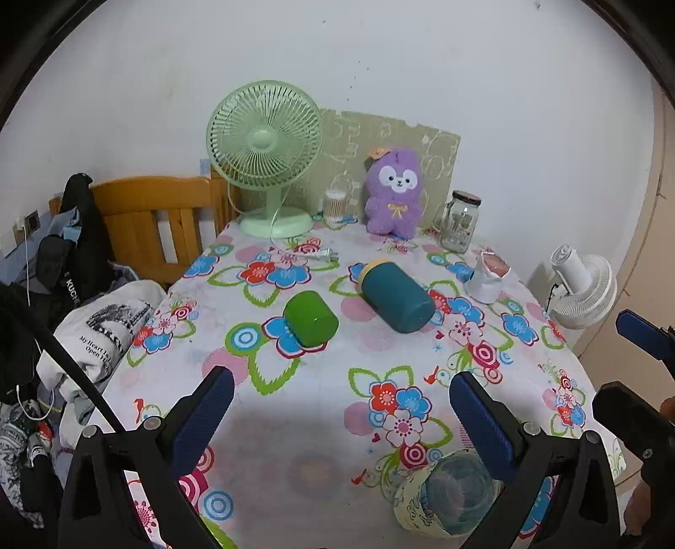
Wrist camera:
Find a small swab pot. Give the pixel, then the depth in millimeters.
(335, 204), 616mm
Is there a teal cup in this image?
Yes.
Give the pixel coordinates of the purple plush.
(394, 190)
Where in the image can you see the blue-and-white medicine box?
No blue-and-white medicine box in view.
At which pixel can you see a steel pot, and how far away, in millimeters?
No steel pot visible.
